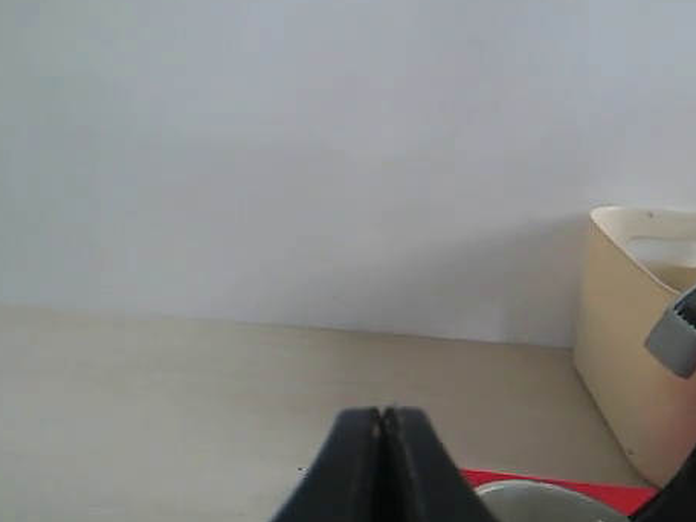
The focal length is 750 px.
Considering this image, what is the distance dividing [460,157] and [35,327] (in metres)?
0.40

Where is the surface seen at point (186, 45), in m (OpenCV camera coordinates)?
(-0.132, -0.178, 0.628)

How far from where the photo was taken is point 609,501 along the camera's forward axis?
486 mm

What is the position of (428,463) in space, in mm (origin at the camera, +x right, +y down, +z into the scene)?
(10, 26, 95)

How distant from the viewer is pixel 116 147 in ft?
2.17

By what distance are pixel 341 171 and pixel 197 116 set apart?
0.13 m

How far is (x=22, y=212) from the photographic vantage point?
68.5 centimetres

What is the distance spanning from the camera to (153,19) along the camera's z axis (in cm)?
62.2

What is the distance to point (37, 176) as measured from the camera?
675 mm

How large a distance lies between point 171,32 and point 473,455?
41.1cm

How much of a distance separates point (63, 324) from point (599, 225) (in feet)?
1.56

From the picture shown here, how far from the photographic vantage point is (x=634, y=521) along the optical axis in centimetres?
33.5

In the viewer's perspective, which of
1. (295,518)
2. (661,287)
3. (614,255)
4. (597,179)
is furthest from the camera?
(597,179)

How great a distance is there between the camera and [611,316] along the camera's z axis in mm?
583

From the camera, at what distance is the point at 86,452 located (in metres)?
0.51

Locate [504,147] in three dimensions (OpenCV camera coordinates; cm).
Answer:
(13.6, -9.9, 64.7)

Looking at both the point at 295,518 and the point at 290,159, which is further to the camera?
the point at 290,159

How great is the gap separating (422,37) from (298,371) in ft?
0.97

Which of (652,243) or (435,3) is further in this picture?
(652,243)

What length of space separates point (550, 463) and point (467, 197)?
0.24 m

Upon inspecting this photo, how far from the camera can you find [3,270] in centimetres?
70.4

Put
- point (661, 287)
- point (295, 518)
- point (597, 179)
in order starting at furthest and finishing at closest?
point (597, 179) > point (661, 287) > point (295, 518)
